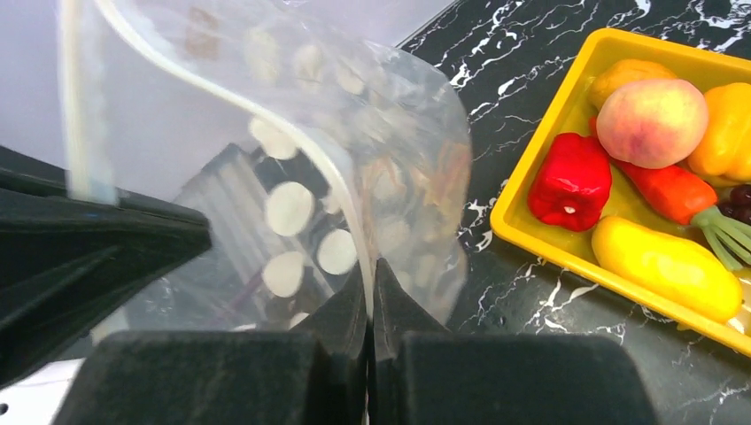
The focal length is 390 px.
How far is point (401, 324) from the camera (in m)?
0.084
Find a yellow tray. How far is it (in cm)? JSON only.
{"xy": [702, 66], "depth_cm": 35.9}
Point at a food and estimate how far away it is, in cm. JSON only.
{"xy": [653, 117], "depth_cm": 31.1}
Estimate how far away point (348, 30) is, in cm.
51.2
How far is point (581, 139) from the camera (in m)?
0.373
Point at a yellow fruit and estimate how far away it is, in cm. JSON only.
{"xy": [630, 70], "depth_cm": 37.4}
